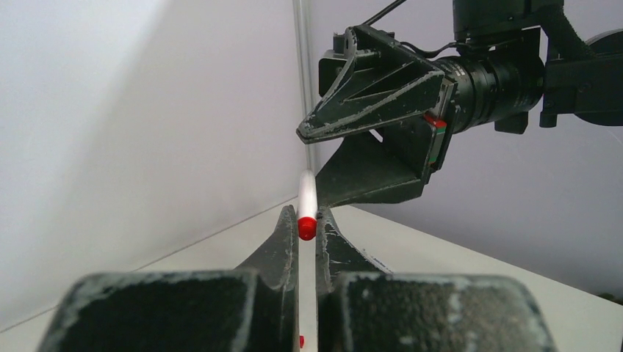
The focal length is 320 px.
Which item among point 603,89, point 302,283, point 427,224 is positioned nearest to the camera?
point 302,283

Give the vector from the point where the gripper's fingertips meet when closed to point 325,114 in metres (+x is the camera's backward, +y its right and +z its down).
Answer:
(-0.019, 0.008, -0.051)

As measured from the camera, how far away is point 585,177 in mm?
511

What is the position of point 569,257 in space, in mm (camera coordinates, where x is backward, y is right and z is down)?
(-559, 459, 145)

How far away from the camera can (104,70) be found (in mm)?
561

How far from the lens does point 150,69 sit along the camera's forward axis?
61.3 cm

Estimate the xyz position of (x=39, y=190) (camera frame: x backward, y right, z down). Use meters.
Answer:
(-0.529, -0.464, 0.023)

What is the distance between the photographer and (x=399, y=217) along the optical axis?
31.32 inches

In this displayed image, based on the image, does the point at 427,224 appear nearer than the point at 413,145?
No

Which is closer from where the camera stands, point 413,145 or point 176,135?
point 413,145

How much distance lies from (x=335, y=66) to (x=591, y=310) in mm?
533

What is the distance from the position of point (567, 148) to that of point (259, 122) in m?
0.638

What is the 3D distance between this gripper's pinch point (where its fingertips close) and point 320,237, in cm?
4.5

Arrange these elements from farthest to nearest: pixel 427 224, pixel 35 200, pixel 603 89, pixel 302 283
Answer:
pixel 427 224 → pixel 35 200 → pixel 603 89 → pixel 302 283

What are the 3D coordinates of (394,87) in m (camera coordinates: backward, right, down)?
(-0.184, 0.048, -0.052)

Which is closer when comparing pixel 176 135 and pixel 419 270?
pixel 419 270

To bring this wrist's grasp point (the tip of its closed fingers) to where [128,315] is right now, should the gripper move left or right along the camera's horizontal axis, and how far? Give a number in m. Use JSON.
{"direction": "left", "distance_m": 0.017}

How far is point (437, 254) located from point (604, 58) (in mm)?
496

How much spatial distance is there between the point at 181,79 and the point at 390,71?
577mm

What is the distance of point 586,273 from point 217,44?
33.28 inches

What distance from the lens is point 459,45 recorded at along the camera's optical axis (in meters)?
0.242

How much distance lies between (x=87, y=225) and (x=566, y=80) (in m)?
0.717

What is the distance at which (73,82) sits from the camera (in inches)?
21.05

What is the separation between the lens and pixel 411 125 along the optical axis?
203 millimetres

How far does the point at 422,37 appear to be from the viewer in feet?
2.064

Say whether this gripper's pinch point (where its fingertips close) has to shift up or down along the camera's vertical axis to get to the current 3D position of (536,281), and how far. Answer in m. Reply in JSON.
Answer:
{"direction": "down", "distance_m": 0.161}

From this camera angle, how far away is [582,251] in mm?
543
